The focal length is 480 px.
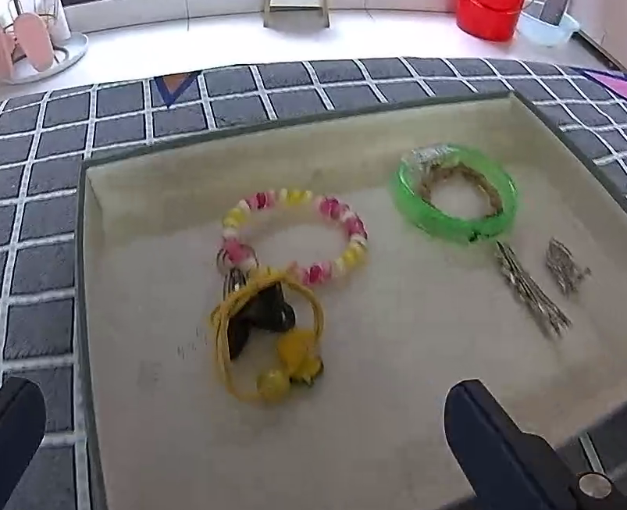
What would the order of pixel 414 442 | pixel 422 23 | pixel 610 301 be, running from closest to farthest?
pixel 414 442
pixel 610 301
pixel 422 23

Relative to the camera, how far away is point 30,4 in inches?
53.52

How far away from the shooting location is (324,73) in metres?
0.362

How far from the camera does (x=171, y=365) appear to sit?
0.198 m

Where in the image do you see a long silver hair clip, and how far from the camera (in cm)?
(532, 290), 23.5 cm

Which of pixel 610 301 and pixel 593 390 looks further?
pixel 610 301

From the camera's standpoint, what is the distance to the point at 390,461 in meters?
0.177

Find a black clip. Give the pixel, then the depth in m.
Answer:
[272, 308], 0.205 m

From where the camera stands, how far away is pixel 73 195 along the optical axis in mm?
265

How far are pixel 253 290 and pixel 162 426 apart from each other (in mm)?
68

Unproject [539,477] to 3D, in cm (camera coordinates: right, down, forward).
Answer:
(4.2, 4.0, 7.4)

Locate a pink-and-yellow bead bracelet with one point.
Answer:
(351, 248)

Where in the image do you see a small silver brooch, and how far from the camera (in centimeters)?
(566, 267), 24.0 centimeters

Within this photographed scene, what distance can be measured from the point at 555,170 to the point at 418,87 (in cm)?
13.2

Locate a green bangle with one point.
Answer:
(411,194)

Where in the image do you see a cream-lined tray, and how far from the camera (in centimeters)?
[317,458], 17.6 centimeters

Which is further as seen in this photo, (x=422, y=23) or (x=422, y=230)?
(x=422, y=23)

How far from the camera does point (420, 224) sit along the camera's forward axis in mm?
256

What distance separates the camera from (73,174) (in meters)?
0.277

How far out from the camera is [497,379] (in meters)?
0.202

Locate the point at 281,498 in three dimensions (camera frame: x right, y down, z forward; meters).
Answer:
(-0.010, 0.092, 0.165)

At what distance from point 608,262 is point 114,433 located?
27.9 cm

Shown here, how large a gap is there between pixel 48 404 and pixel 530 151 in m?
0.327
